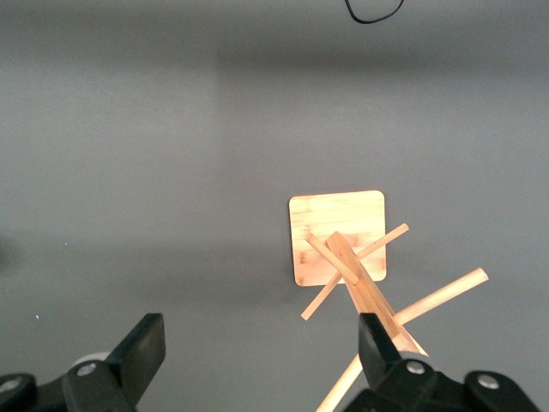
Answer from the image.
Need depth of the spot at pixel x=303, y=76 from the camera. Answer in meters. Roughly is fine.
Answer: 0.55 m
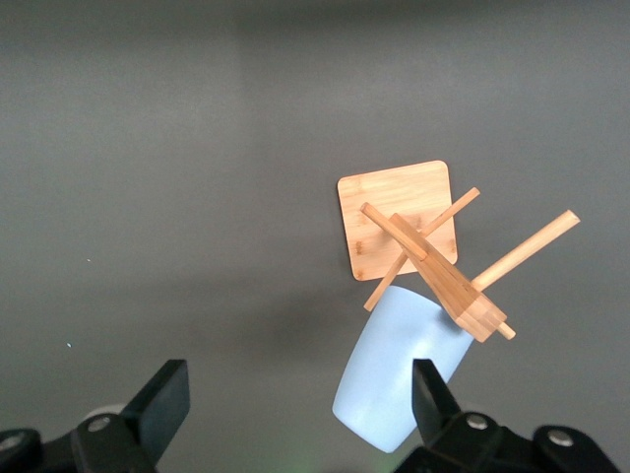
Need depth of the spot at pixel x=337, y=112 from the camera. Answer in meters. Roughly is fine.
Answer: 0.55 m
